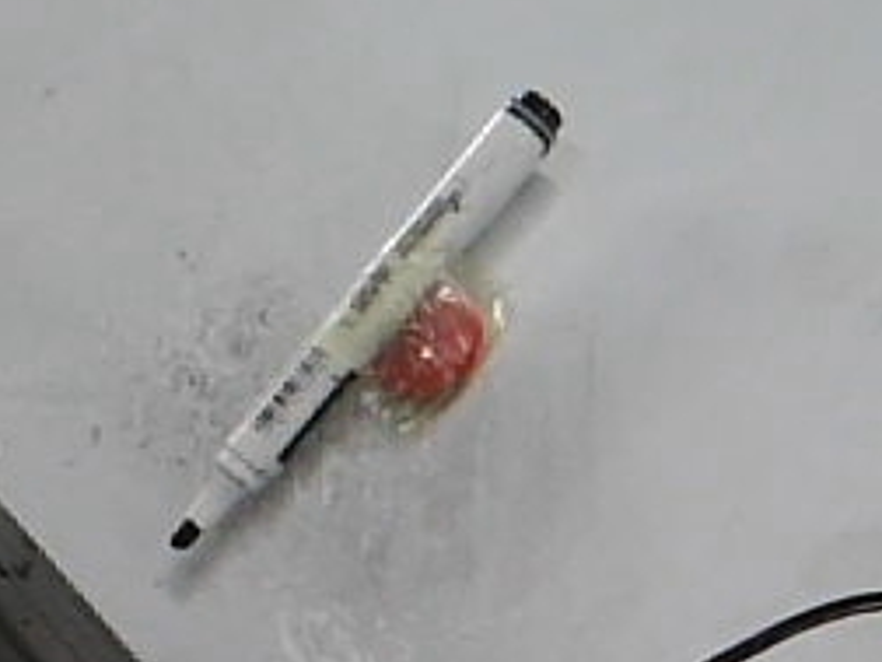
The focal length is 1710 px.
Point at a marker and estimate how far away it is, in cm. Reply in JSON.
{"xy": [512, 145], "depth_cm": 42.8}
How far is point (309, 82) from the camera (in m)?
0.483
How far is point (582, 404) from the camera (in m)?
0.401
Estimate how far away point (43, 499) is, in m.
0.453
